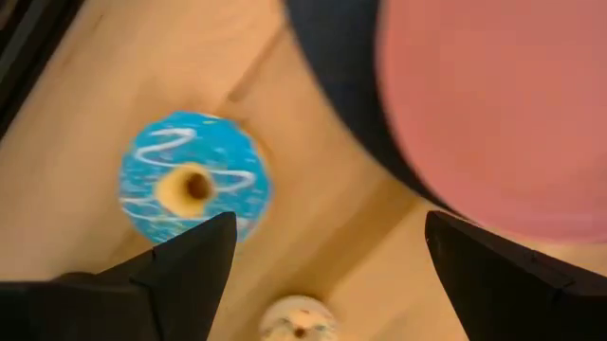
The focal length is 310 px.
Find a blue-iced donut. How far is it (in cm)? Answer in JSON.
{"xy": [201, 138], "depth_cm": 16.4}
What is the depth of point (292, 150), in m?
0.19
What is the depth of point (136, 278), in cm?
6.0
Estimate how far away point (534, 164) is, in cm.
17.3
